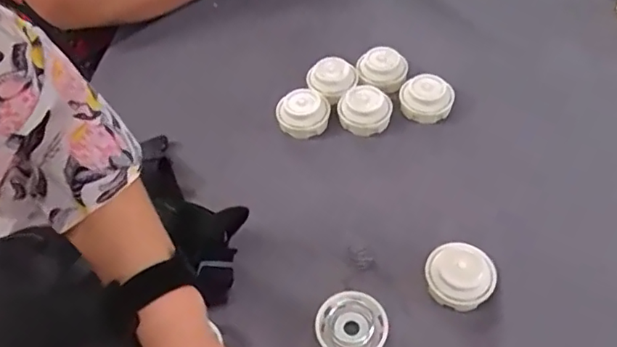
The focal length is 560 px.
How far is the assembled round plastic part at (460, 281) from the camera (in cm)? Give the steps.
Opposite edges: (425, 277), (497, 277)
Actual size: about 6.7 cm
Size in pixels = 497 - 425 = 72 px
Depth = focal length * actual size / size in pixels = 560 * 6.7 / 72 = 52.1 cm
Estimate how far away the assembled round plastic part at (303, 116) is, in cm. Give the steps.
Opposite edges: (275, 113), (330, 113)
Actual size: about 6.6 cm
Size in pixels = 330 - 275 = 55 px
Depth = focal length * actual size / size in pixels = 560 * 6.6 / 55 = 67.2 cm
